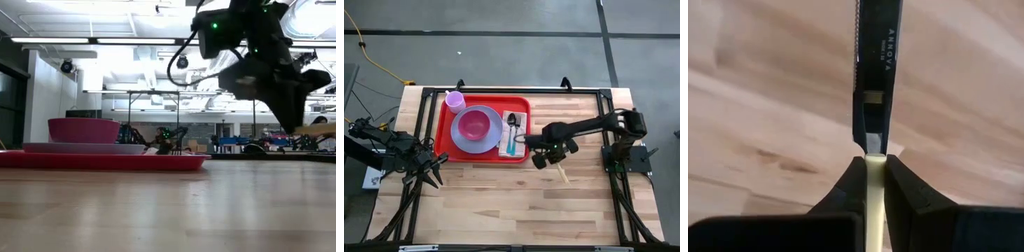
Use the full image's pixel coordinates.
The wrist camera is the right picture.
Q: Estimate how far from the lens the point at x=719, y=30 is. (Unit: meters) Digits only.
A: 0.119
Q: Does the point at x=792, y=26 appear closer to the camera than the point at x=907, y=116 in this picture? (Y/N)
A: Y
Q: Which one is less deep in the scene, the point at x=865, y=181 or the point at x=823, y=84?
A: point at x=865, y=181
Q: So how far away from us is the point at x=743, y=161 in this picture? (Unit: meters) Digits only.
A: 0.168
